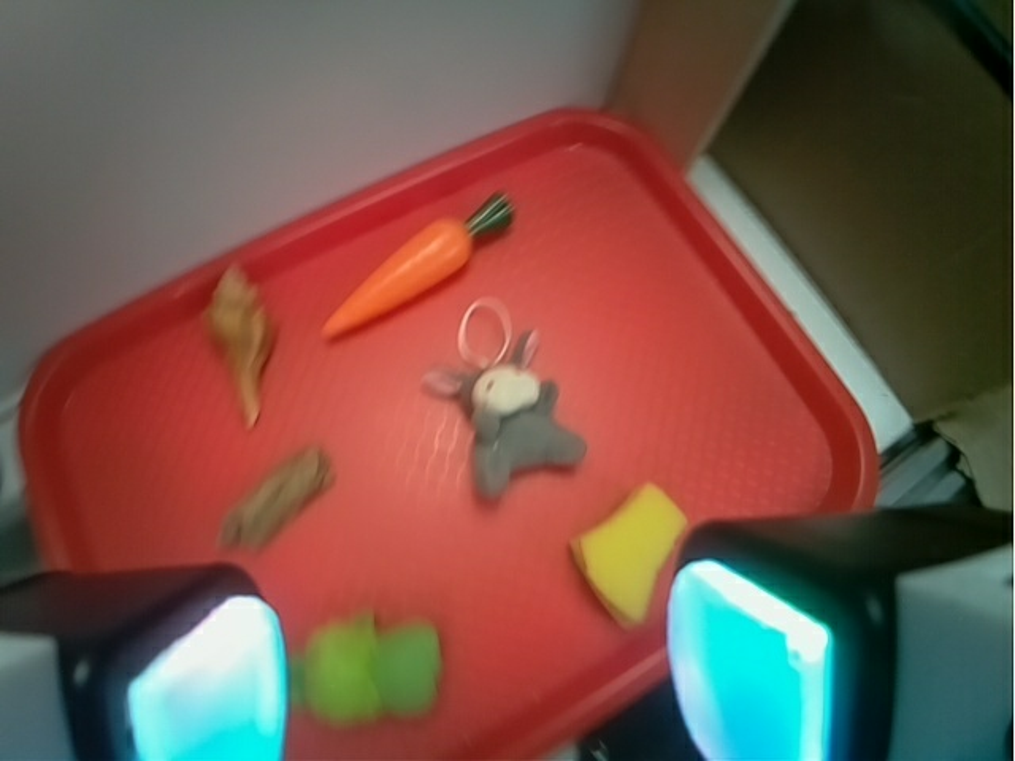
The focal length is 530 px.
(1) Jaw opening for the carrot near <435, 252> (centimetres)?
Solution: 2.6 cm.
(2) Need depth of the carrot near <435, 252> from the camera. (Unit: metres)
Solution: 0.284 m.
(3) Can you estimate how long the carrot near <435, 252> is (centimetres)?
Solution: 12.7 cm.
